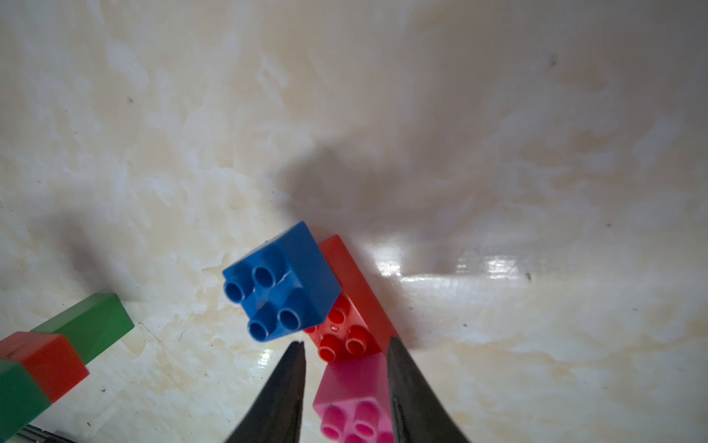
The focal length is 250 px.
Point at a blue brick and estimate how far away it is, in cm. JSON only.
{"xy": [284, 285], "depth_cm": 9.0}
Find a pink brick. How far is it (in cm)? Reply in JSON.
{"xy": [352, 405], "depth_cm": 9.7}
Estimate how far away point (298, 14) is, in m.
0.09
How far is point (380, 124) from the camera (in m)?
0.10
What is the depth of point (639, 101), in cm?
7.5
